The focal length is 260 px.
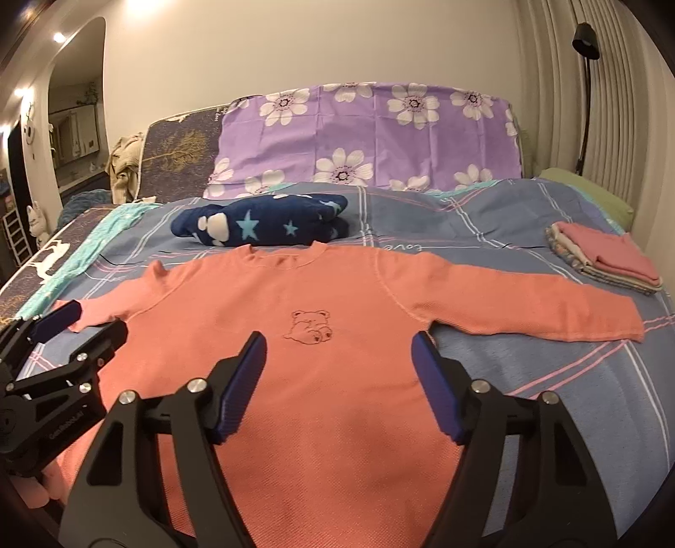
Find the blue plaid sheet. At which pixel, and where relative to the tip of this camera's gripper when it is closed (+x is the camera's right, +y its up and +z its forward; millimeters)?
(484,235), offset (378, 117, 458)

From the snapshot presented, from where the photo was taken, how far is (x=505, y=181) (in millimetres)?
732

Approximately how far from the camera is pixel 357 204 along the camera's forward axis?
66.9 cm

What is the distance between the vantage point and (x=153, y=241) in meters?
0.579

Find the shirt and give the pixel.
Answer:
(329,287)

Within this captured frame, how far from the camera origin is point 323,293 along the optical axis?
1.044ft

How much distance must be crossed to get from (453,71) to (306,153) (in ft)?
2.985

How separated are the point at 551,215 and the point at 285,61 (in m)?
1.311

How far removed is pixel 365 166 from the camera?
999mm

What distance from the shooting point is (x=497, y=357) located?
0.682ft

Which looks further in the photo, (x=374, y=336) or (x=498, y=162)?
(x=498, y=162)

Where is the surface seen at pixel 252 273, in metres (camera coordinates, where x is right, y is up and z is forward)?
(-0.121, -0.009, 0.358)

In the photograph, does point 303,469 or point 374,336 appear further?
point 374,336

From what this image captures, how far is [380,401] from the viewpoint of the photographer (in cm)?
18.7

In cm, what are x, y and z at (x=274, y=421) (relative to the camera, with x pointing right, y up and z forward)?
(-4.9, -12.0, 17.1)

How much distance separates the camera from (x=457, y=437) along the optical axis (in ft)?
0.178

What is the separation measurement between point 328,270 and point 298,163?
80.0 centimetres

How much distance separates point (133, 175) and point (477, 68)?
1.971 meters

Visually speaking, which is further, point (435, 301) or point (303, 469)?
point (435, 301)
